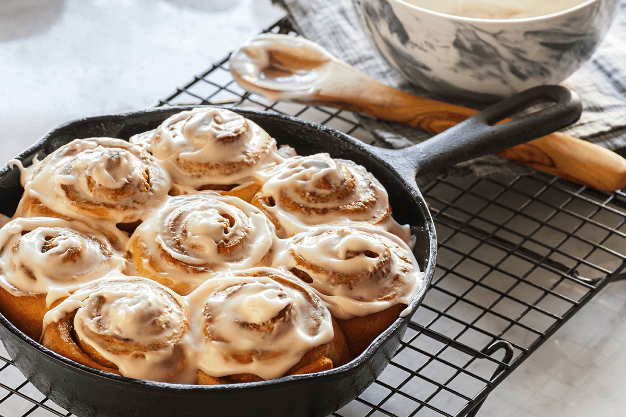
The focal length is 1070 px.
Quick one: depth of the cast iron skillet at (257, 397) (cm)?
Close to 52cm.
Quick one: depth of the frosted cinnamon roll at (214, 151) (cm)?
Close to 63cm.
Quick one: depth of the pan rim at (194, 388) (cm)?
Close to 50cm.
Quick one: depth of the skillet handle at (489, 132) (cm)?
Close to 69cm.
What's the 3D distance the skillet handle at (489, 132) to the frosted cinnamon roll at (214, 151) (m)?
Roughly 0.19m.
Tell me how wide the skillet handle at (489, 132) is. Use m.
Looks like 0.03m.
